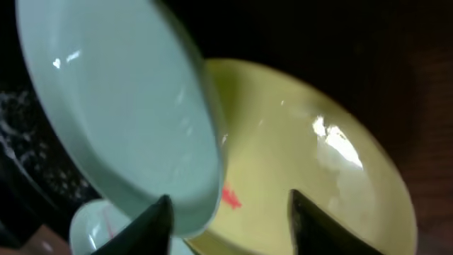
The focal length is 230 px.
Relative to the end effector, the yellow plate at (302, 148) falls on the right.
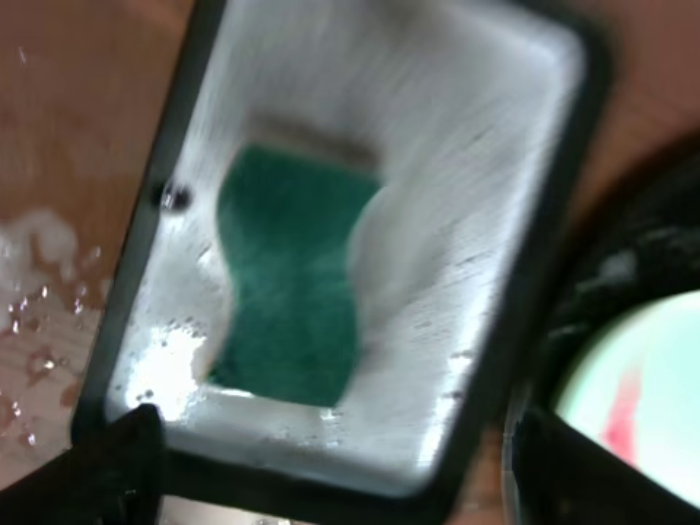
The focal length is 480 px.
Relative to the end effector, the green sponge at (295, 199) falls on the left.
